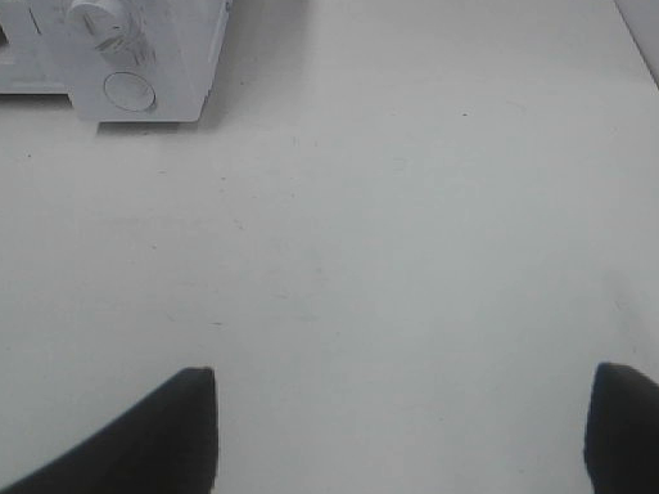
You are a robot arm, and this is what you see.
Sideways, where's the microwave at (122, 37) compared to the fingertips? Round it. 0.18m to the left.
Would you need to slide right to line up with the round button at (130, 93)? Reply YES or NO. NO.
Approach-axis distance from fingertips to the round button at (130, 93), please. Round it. 0.40m.
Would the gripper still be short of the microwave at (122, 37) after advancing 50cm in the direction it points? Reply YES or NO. NO.
